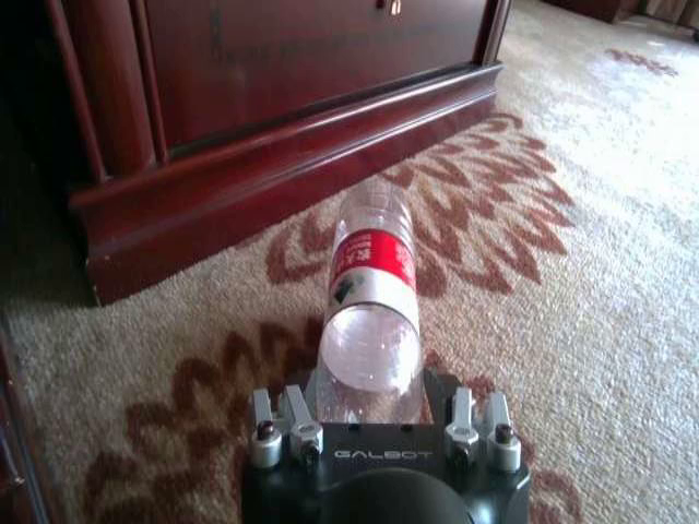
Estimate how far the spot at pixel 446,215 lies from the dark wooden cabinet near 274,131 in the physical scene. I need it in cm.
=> 20
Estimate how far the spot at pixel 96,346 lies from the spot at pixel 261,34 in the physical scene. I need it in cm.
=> 22
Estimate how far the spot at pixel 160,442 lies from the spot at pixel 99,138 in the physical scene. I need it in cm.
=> 15
